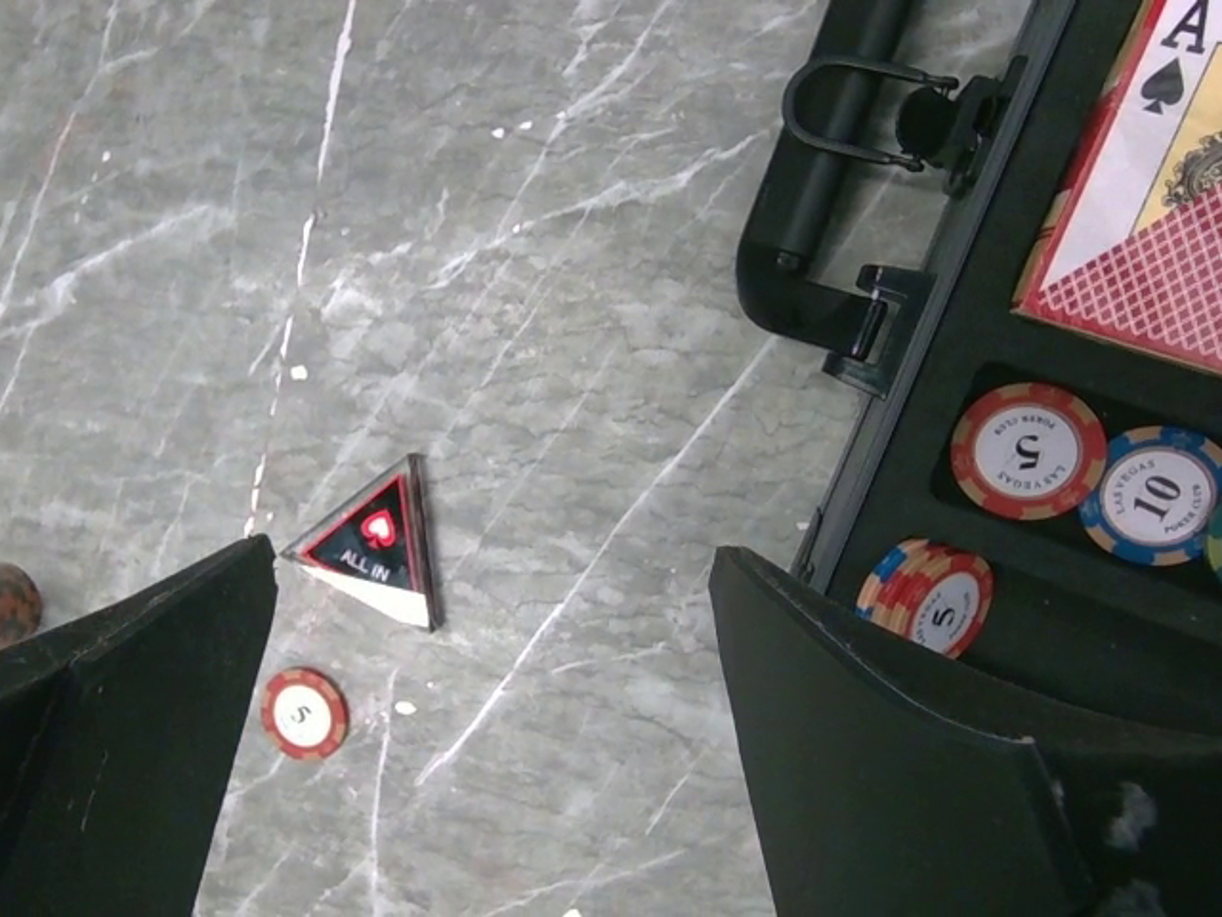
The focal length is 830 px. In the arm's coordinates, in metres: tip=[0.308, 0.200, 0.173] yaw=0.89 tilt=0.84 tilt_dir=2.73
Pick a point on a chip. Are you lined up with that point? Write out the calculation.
Chip: at (1171, 472)
Going straight down, the gripper lands at: (631, 475)
Offset right in the picture ≈ 0.157 m
Offset up in the picture ≈ 0.008 m
Picture right, in the arm's axes = (cos(yaw), sin(yaw)) = (cos(0.89), sin(0.89)) = (0.629, 0.777)
Picture up, in the arm's axes = (-sin(yaw), cos(yaw)) = (-0.777, 0.629)
Move = offset right × picture right + offset up × picture up = 0.157 × (0.629, 0.777) + 0.008 × (-0.777, 0.629) = (0.093, 0.127) m
Goal = tip + move = (0.308, 0.200) + (0.093, 0.127) = (0.401, 0.327) m
Length of the move = √(0.093² + 0.127²) = 0.157 m
Lined up (within 0.02 m)? 0.157 ≥ 0.02, so no
